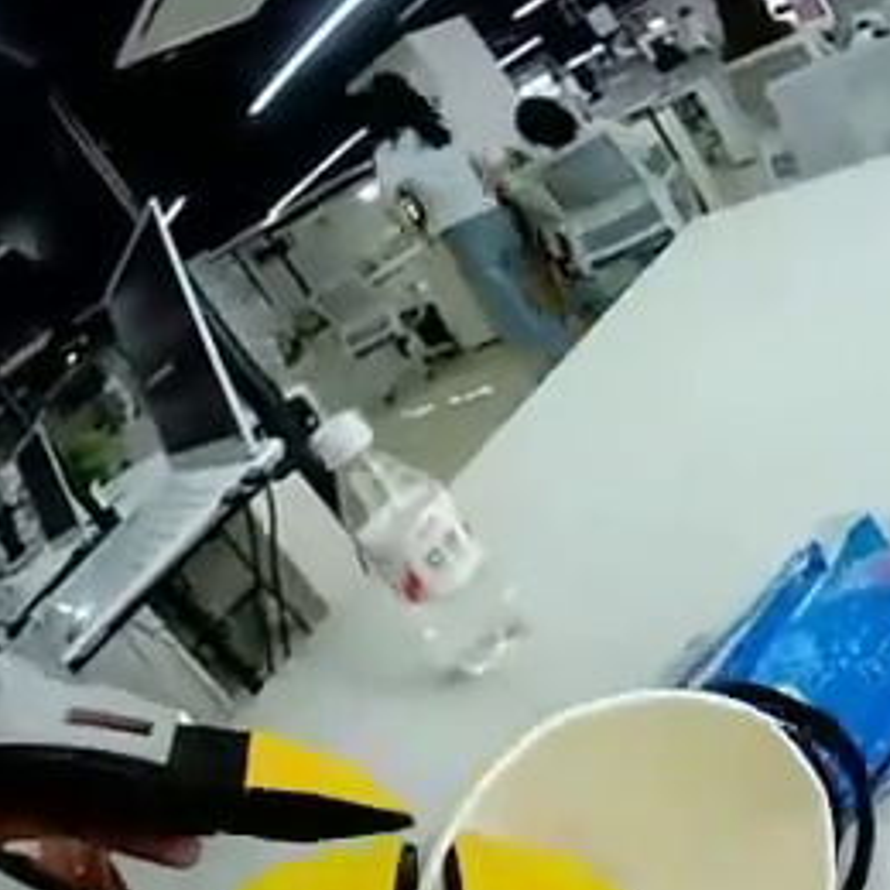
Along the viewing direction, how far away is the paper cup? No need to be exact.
It's roughly 11 cm from the lens.

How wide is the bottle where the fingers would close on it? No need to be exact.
I'd put it at 5 cm.

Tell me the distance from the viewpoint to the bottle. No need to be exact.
Around 40 cm.

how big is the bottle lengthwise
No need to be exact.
It's 18 cm long.

